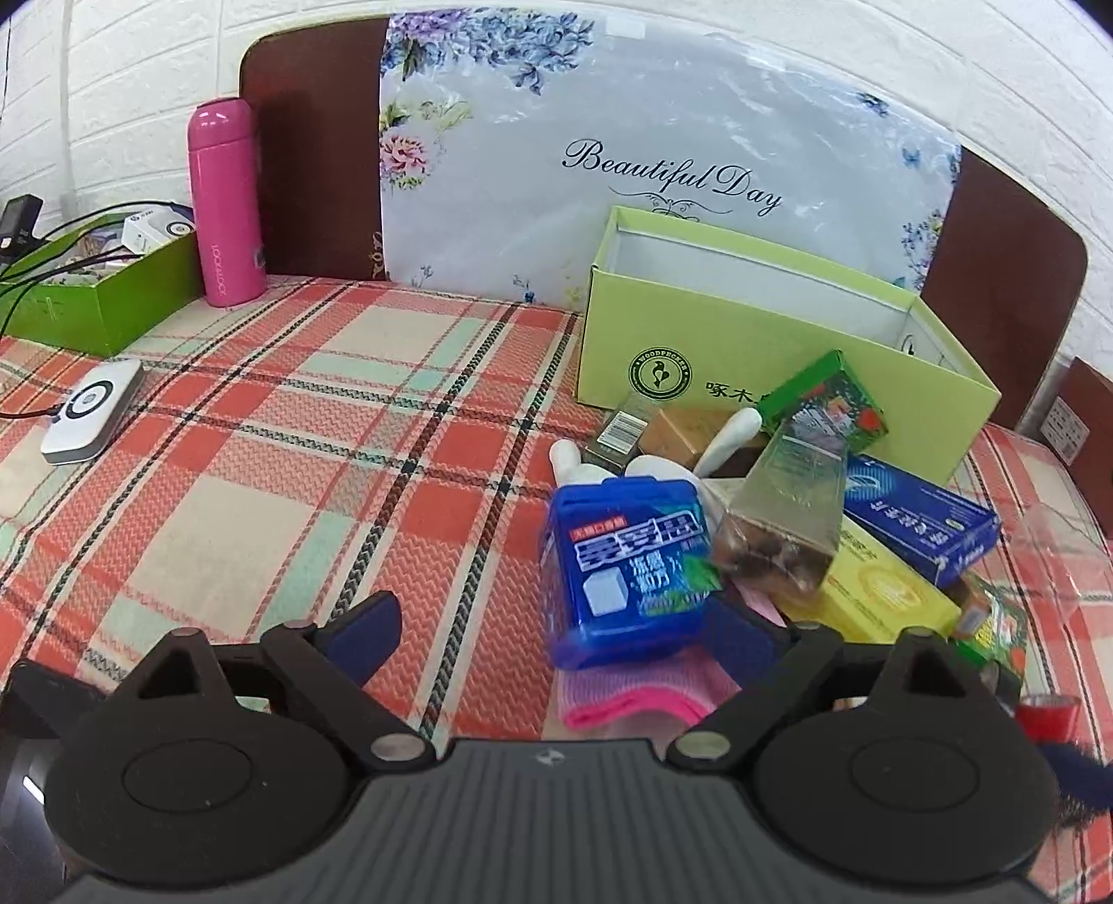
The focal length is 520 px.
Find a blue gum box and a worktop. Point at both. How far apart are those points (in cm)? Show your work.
Blue gum box: at (627, 565), depth ~ 16.0 cm
Worktop: at (293, 418), depth ~ 27.7 cm
Offset across the image ~ 18.5 cm
Depth offset = 27.7 - 16.0 = 11.7 cm
Total distance = sqrt(offset across the image**2 + depth offset**2) = sqrt(18.5**2 + 11.7**2) = 21.9 cm
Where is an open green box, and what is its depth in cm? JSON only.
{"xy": [766, 327], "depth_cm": 25.2}
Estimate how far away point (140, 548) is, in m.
0.195
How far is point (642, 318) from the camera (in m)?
0.266
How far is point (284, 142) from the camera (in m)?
0.359
